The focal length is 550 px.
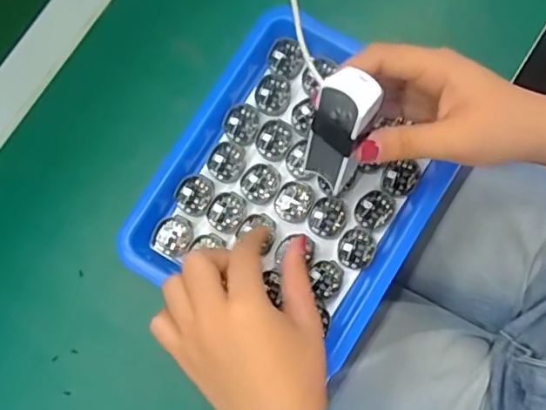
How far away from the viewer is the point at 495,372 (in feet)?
1.552

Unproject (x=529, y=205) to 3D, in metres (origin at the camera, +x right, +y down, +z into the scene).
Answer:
(0.227, 0.001, 0.487)

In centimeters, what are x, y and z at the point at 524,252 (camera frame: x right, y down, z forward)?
(21.7, 4.1, 47.6)

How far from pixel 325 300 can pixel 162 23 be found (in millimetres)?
240

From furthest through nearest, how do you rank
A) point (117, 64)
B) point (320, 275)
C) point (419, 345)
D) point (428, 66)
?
point (419, 345)
point (117, 64)
point (320, 275)
point (428, 66)

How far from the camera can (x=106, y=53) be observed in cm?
41.8

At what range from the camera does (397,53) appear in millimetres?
289

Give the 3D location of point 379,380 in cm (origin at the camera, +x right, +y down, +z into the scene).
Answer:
(9.3, 15.4, 48.2)

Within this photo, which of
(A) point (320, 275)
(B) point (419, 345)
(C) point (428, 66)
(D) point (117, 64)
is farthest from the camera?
(B) point (419, 345)

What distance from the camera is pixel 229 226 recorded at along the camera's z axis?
39.0cm

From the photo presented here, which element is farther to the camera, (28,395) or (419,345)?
(419,345)

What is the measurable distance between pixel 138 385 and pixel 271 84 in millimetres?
236

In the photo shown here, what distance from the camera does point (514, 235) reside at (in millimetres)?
481

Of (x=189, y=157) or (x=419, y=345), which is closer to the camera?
(x=189, y=157)

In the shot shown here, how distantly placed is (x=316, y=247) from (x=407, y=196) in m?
0.075

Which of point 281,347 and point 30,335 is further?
point 30,335

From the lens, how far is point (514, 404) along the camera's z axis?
45.8cm

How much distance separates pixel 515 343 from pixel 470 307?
55 millimetres

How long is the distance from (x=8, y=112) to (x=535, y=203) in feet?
1.471

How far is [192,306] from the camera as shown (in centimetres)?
30.8

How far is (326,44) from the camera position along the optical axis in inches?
15.55

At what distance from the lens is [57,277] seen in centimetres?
39.8

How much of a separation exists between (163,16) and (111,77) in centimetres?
6.0
